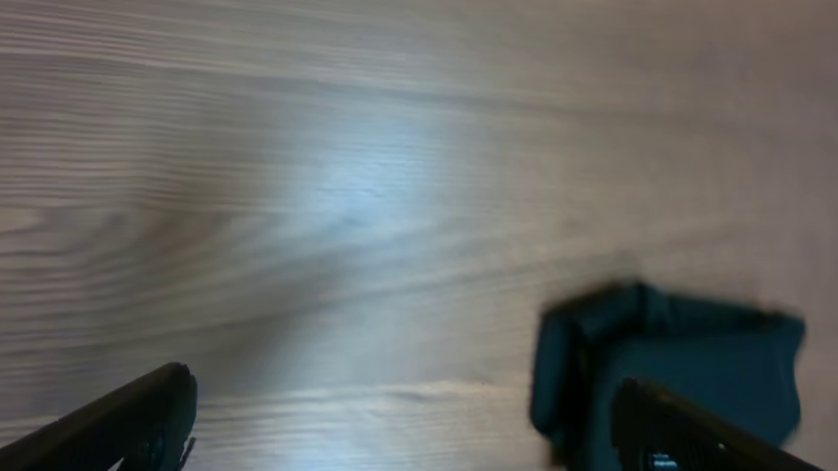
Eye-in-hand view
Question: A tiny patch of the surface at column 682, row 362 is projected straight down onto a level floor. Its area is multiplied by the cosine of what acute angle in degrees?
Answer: 6

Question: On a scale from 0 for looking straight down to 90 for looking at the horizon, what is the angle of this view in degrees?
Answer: 17

